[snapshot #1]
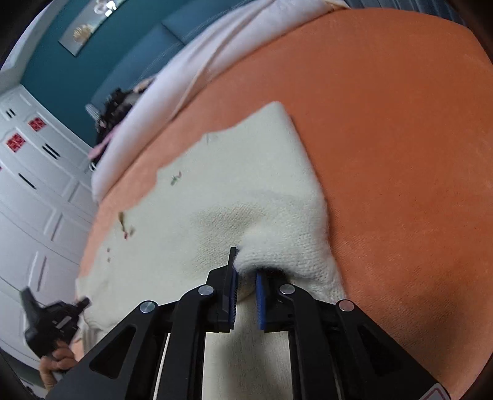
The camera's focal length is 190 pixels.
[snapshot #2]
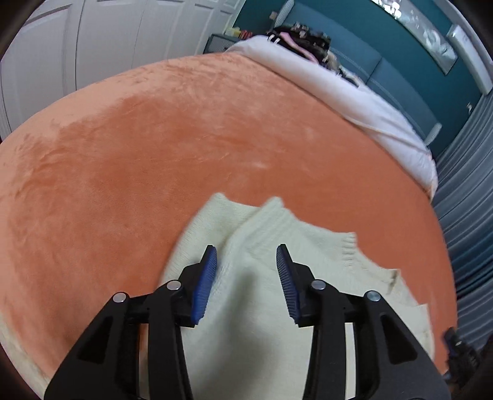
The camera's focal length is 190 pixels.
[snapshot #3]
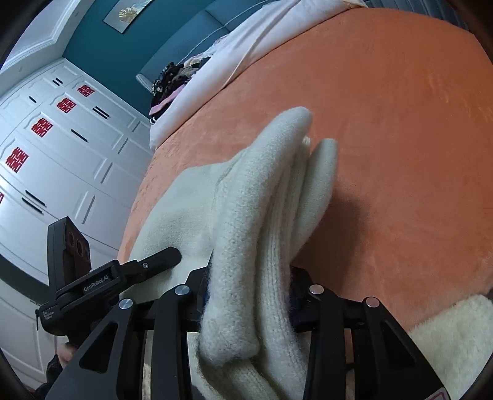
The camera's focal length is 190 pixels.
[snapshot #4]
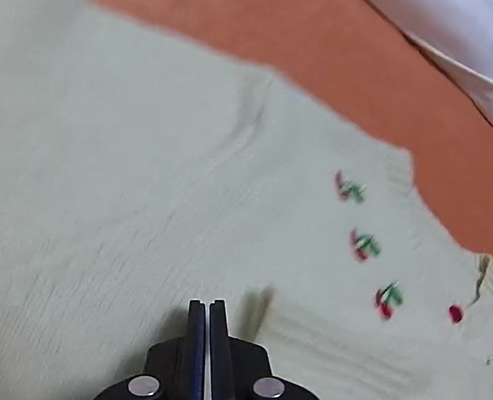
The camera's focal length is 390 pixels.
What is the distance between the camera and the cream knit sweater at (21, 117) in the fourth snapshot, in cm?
around 11.6 centimeters
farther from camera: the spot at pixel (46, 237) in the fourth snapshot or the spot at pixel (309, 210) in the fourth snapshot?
the spot at pixel (309, 210) in the fourth snapshot
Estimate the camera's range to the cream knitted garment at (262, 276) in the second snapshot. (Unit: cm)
around 14.9 centimeters
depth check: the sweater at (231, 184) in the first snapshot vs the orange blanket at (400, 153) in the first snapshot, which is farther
the sweater
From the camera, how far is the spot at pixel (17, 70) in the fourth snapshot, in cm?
around 11.9 centimeters
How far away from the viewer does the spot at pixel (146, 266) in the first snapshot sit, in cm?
around 18.5 centimeters
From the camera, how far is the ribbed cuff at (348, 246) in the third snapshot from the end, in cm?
around 22.3 centimeters
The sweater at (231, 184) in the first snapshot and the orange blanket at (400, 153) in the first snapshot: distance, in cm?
around 13.5 centimeters
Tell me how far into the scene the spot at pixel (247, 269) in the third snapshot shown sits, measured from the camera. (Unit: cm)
around 8.2 centimeters
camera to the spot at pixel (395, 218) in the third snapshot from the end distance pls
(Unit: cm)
around 39.6 centimeters
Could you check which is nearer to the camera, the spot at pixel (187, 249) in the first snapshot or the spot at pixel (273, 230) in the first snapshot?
the spot at pixel (273, 230) in the first snapshot
